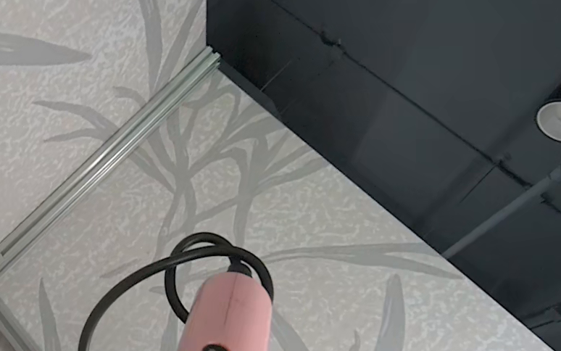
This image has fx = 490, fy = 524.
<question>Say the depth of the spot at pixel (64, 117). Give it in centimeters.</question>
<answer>71 cm</answer>
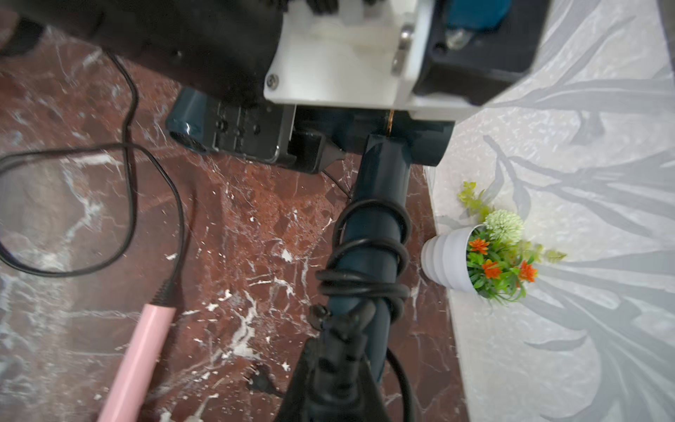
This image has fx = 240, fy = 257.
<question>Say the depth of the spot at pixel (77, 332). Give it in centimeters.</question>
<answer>27 cm</answer>
